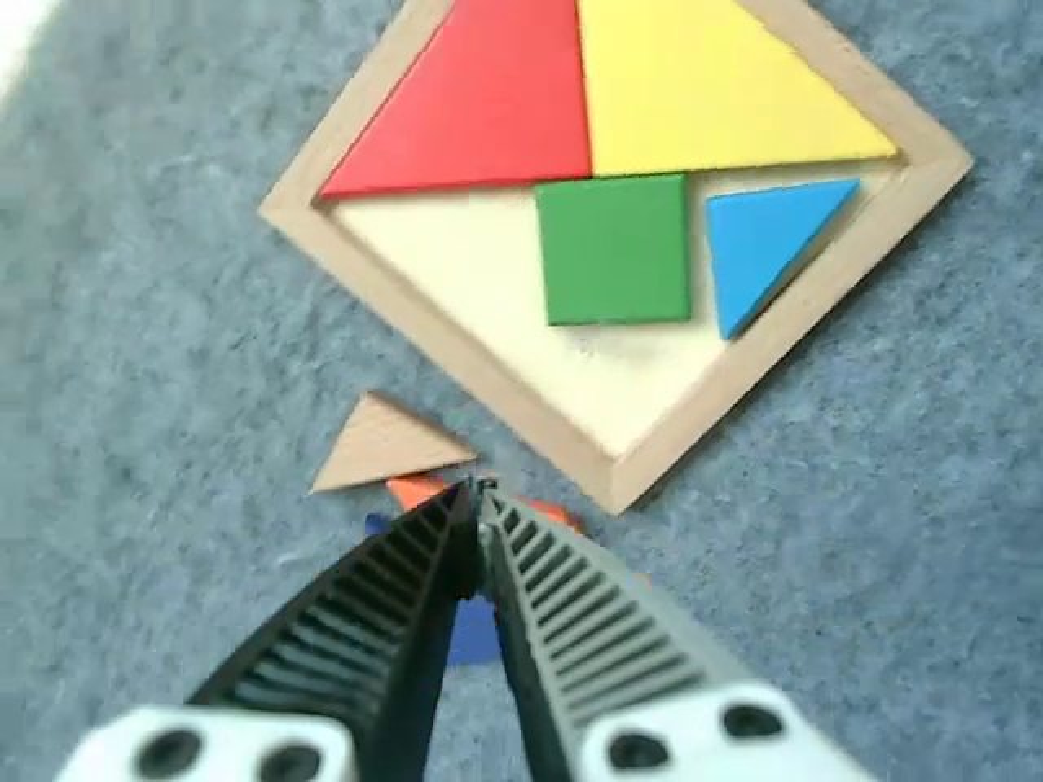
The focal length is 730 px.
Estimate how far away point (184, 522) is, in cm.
22.1
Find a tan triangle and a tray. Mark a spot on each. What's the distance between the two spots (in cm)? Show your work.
Tan triangle: pixel (383, 448), depth ≈ 19.6 cm
Tray: pixel (457, 269), depth ≈ 18.9 cm
Offset in the image plane ≈ 5.1 cm
Depth offset = 19.6 - 18.9 = 0.7 cm
Total distance = √(offset in the image plane² + depth offset²) = √(5.1² + 0.7²) = 5.1 cm
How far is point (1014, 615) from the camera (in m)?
0.188
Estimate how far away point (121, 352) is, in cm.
21.1
